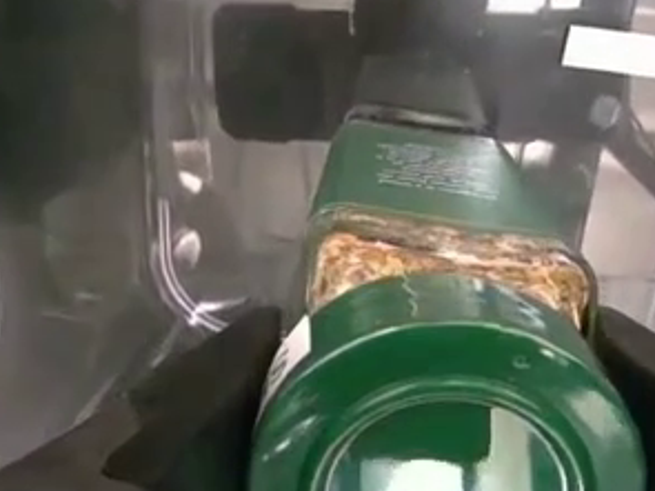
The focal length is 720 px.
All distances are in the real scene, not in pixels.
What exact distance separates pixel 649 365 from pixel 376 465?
1.34 inches

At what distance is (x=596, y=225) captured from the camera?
0.605 ft

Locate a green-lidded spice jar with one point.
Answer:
(440, 394)

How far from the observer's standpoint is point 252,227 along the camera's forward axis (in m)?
0.193

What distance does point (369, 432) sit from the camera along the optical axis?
0.083 metres

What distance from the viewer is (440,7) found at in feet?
0.546

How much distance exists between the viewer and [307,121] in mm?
180

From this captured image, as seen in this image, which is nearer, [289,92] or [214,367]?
[214,367]

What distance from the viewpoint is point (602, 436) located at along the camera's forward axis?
8.0cm

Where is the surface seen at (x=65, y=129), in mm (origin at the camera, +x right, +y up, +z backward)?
(-67, 30, -188)

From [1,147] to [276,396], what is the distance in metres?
0.141

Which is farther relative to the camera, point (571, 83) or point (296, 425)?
point (571, 83)

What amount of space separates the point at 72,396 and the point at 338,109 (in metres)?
0.119

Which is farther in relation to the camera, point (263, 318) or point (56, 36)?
point (56, 36)

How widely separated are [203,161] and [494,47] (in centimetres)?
7.8

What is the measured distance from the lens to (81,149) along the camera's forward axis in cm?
18.9

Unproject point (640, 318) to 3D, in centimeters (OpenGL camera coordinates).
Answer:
(8.6, -2.0, -19.4)

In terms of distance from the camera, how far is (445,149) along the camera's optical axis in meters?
0.140
